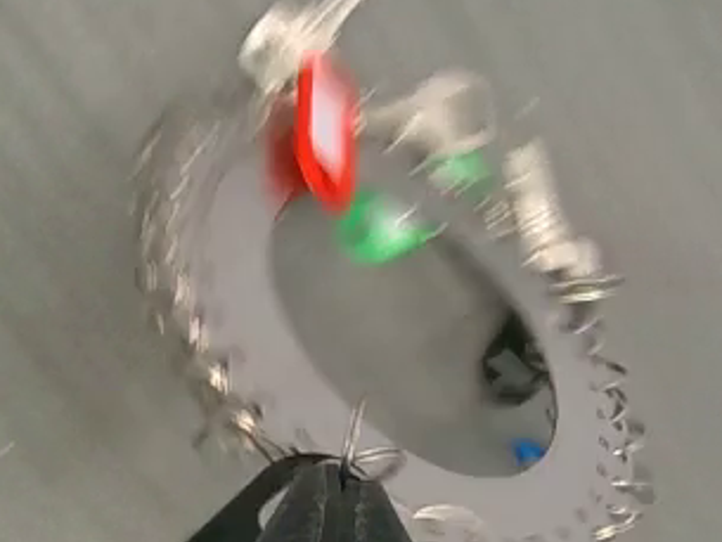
A grasp on the red tag at column 327, row 95 requires a jaw opening of about 1.5 centimeters.
